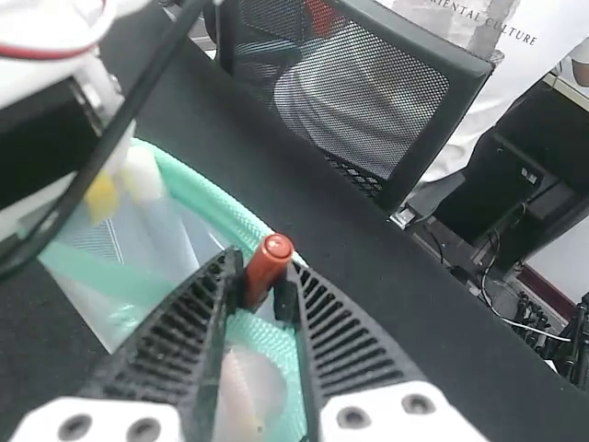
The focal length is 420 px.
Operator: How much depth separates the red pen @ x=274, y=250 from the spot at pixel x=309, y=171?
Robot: 0.285 meters
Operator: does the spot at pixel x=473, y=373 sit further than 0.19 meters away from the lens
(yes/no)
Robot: yes
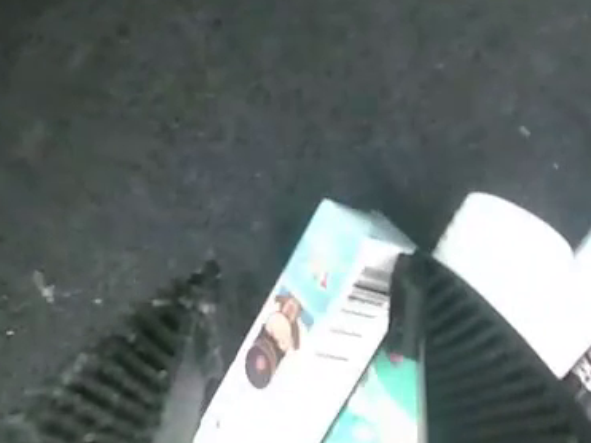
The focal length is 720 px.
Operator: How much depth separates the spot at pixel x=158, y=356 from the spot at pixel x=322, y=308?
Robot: 0.020 meters
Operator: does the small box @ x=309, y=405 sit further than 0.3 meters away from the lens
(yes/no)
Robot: no
